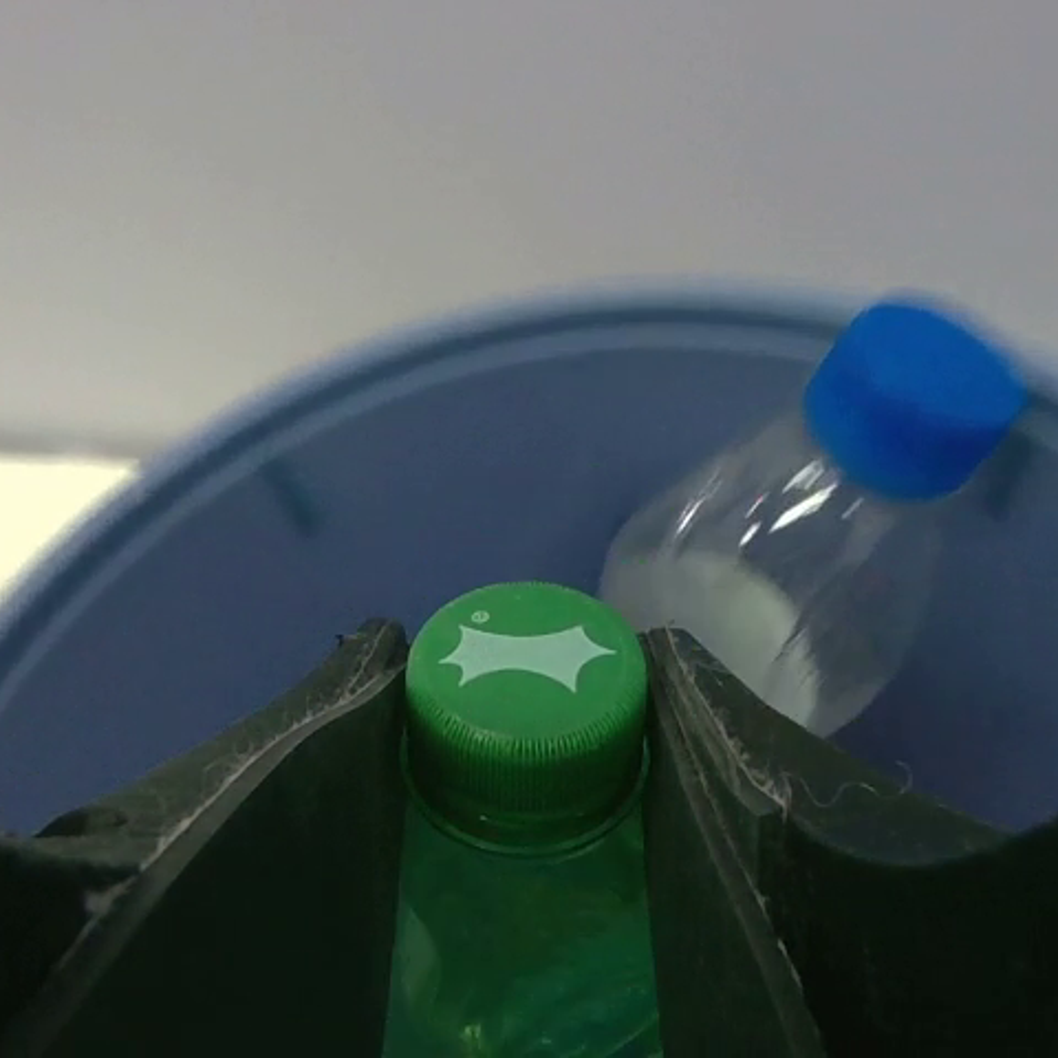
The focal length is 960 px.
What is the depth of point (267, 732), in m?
0.097
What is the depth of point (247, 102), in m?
0.360
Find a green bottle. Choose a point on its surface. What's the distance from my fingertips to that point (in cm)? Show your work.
Where the fingertips would meet: pixel (524, 645), depth ≈ 14.9 cm
Green bottle: pixel (521, 975), depth ≈ 12.5 cm
Ahead = object depth − fingertip depth = 12.5 − 14.9 = -2.4 cm
Right of the fingertips ≈ 0.0 cm
Down from the fingertips ≈ 4.0 cm
Distance = √(ahead² + right² + down²) = √((-2.4)² + 0.0² + 4.0²) = 4.7 cm
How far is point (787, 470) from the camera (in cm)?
16.8
